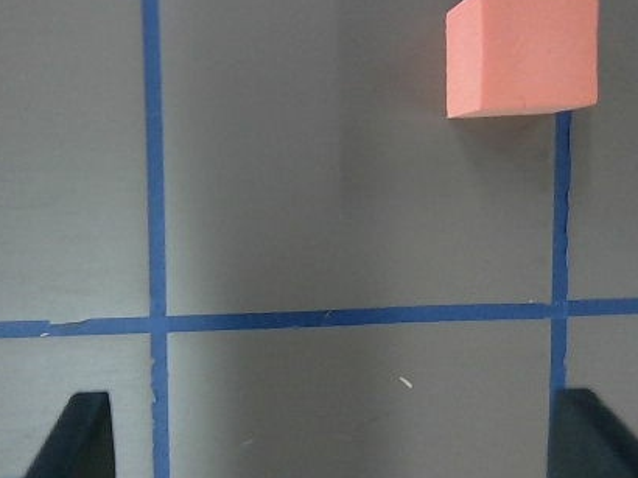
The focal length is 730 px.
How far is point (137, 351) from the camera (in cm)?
43.2
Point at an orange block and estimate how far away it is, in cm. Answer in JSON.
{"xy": [522, 41], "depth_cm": 36.4}
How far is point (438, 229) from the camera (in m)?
0.432
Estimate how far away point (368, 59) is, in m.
0.422
